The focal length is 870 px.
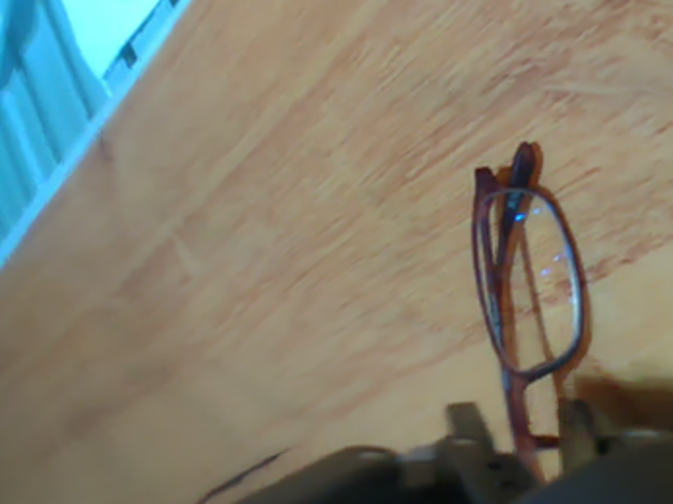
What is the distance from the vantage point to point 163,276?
38.8 centimetres

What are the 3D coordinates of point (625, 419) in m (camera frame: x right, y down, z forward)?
(0.077, 0.045, 0.233)

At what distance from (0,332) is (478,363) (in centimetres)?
35.5

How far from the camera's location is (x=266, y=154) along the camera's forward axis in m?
0.321

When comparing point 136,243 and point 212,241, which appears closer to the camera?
point 212,241

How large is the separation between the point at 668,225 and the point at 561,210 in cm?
3.0

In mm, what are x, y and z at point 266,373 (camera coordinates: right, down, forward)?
(-27, 47, 345)

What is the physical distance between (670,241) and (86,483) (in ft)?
1.184

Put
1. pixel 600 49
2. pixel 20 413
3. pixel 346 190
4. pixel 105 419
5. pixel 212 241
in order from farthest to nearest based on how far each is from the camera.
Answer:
pixel 20 413, pixel 105 419, pixel 212 241, pixel 346 190, pixel 600 49

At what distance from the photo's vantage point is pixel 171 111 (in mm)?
361

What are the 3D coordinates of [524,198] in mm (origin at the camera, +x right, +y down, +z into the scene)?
(52, -15, 242)

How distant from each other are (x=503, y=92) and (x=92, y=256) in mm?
257

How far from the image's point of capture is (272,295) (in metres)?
0.334

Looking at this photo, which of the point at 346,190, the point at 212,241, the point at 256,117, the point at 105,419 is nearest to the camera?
the point at 346,190

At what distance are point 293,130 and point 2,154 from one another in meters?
0.245

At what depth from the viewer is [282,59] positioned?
30.5 cm

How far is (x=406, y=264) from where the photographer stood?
0.280 meters

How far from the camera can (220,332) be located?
1.195 feet

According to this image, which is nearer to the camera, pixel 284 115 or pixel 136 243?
pixel 284 115

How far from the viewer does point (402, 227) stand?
0.914 ft

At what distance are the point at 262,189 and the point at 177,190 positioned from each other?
0.057m

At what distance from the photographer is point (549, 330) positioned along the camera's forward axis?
24.5 centimetres
